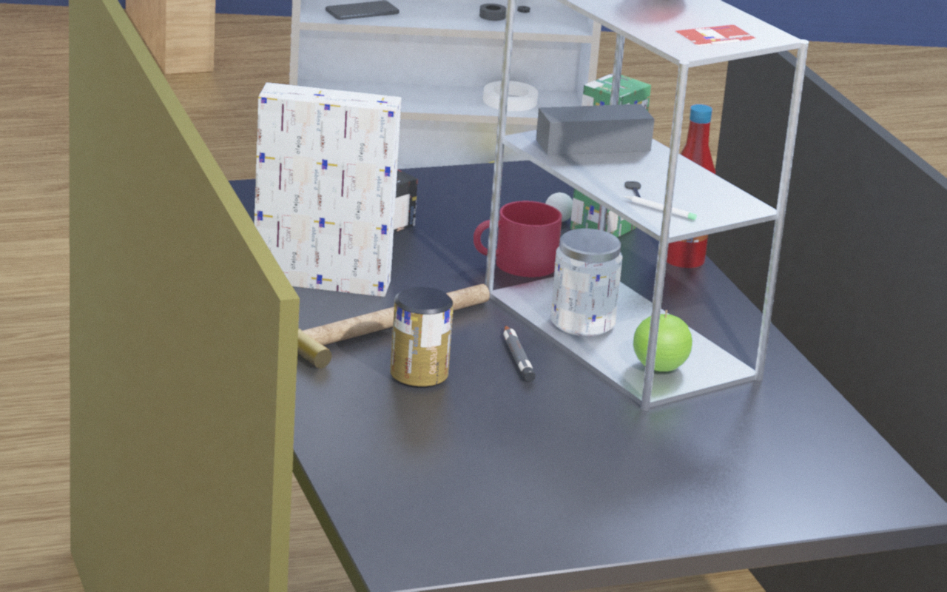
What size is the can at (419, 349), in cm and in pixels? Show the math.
Physical span ≈ 12.7 cm
Edges: (417, 387), (424, 287)
Span in the image = √((424 − 417)² + (387 − 287)²) = 100 px
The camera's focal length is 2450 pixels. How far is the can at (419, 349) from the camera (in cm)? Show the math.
Distance = focal length × physical span ÷ span in the image = 2450 × 12.7 ÷ 100 = 311.1 cm
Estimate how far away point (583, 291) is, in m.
3.21
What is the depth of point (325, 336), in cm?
316.9
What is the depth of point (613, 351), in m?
3.21
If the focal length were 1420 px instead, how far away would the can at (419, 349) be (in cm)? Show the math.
Distance = focal length × physical span ÷ span in the image = 1420 × 12.7 ÷ 100 = 180.3 cm
